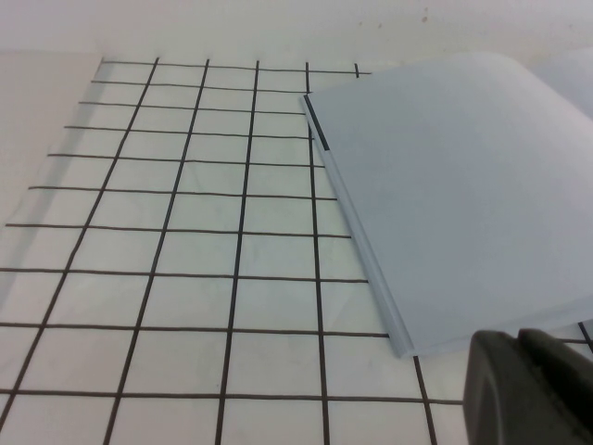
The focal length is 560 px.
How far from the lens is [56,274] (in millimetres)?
356

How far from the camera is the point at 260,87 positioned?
1.859 feet

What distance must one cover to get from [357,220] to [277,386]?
0.150 m

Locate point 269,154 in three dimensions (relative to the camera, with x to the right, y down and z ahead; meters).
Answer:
(-0.020, -0.064, 0.474)

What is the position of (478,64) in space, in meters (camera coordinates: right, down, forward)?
(0.178, -0.159, 0.542)

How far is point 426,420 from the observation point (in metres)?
0.288

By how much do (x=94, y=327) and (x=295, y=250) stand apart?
0.448 feet

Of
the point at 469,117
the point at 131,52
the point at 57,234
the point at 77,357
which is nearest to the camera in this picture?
the point at 77,357

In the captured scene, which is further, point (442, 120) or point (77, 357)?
point (442, 120)

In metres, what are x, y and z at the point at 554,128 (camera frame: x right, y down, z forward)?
(0.211, -0.082, 0.456)

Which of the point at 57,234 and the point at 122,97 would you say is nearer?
the point at 57,234

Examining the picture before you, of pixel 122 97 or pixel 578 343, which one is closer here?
pixel 578 343

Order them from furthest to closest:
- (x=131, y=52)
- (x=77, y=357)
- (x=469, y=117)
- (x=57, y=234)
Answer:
(x=131, y=52)
(x=469, y=117)
(x=57, y=234)
(x=77, y=357)

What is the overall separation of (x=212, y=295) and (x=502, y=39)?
1.442ft

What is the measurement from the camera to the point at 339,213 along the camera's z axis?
0.416 metres

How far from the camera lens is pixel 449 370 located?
0.312m

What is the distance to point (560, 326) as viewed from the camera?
12.80 inches

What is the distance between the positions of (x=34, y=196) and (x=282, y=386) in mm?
243

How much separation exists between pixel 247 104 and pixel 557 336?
0.341 metres

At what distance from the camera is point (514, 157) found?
1.422ft

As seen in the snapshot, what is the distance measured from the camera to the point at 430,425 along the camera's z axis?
28.6 centimetres

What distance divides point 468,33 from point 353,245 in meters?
0.329

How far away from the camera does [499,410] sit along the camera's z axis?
0.275ft
